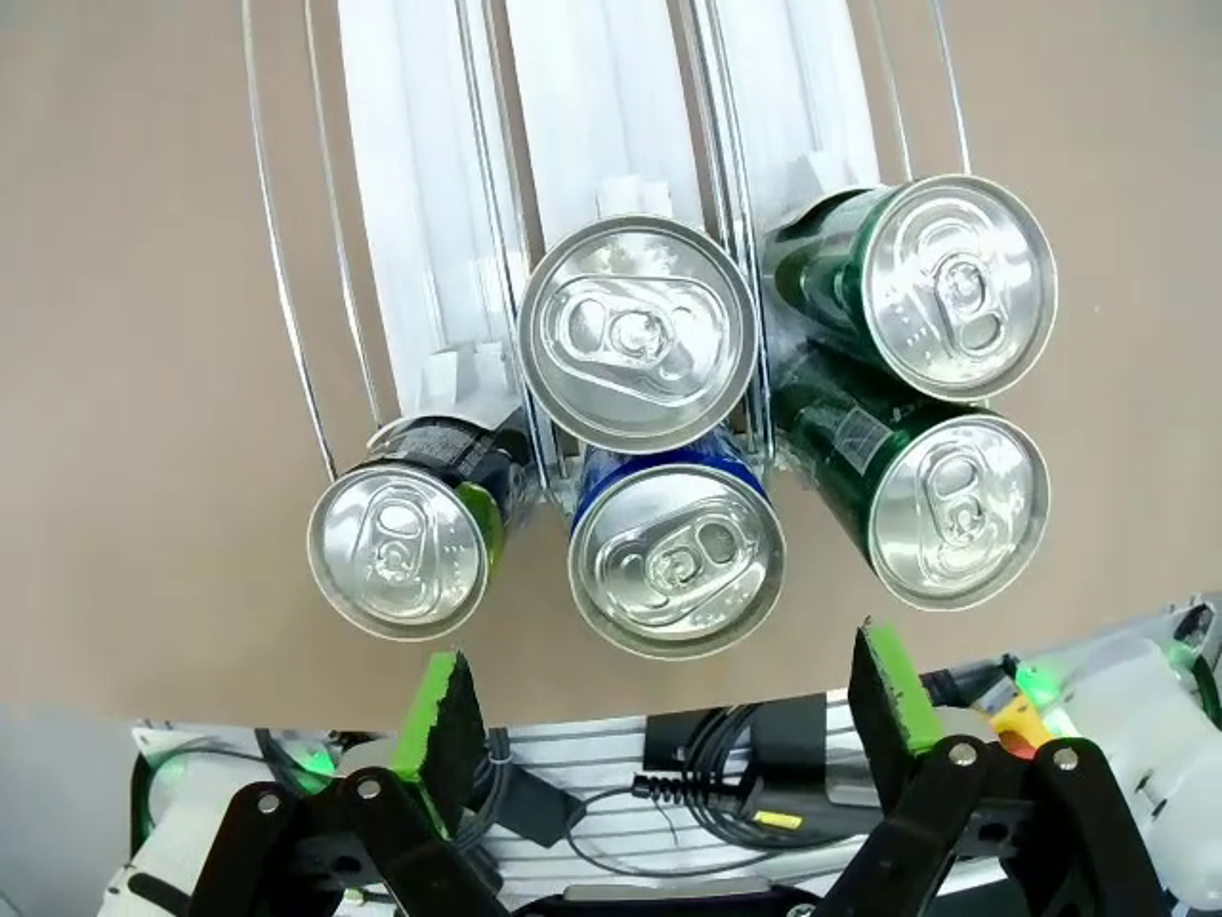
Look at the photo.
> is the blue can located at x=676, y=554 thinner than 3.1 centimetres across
No
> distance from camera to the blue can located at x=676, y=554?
Approximately 16 centimetres
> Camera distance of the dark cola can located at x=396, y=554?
Approximately 18 centimetres
